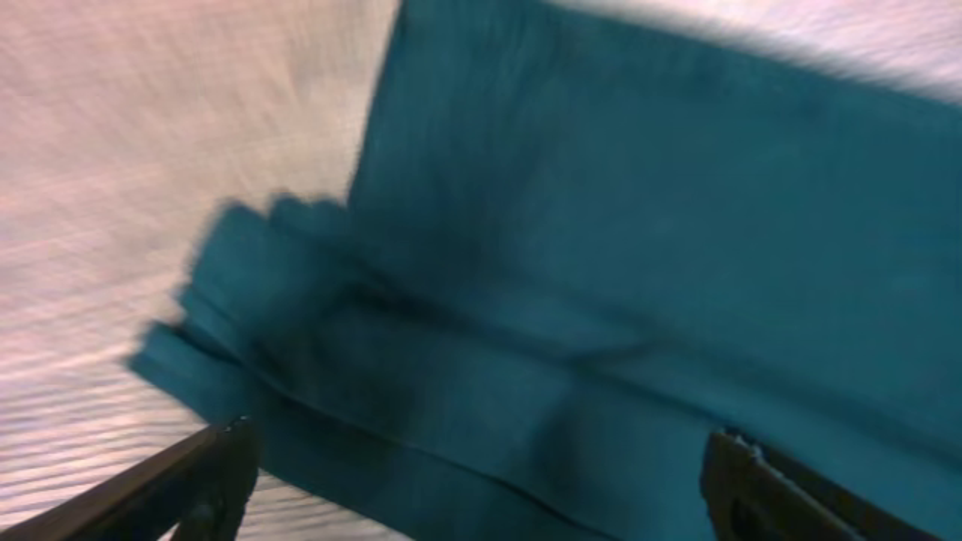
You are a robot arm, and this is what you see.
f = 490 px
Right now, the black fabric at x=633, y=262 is 133 millimeters from the gripper tips.
